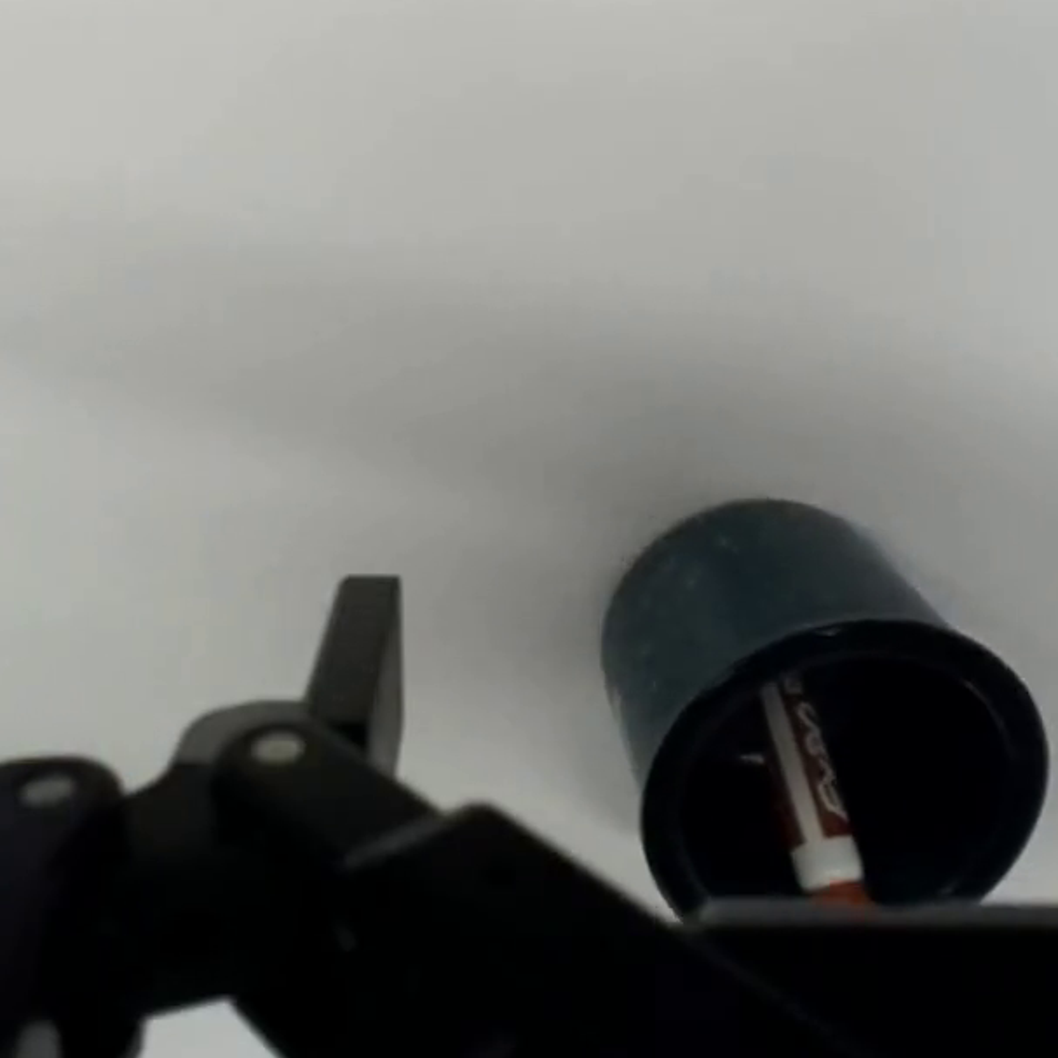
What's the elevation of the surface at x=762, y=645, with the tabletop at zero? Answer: Relative to the tabletop, the height of the surface at x=762, y=645 is 8.3cm.
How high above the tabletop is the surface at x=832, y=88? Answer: Measured up from the tabletop, the surface at x=832, y=88 is at 0.0cm.
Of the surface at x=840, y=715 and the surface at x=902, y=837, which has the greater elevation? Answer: Of the surface at x=840, y=715 and the surface at x=902, y=837, the surface at x=902, y=837 is higher.
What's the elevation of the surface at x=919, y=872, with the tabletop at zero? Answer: The surface at x=919, y=872 is 8.6cm above the tabletop.
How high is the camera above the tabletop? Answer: The lens's height over the tabletop is 35.8cm.
